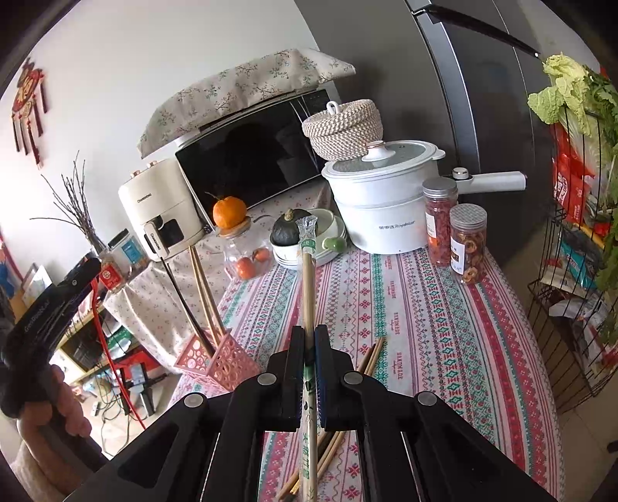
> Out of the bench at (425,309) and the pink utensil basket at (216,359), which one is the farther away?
The bench, I'd say.
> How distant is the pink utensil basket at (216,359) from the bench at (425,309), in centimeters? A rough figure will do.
30 cm
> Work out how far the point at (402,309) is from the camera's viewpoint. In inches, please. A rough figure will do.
It's roughly 14 in from the lens.
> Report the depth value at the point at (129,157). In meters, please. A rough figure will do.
0.66 m, roughly.
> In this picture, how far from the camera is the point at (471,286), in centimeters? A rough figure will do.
It's 32 cm away.
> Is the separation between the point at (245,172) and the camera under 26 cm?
no
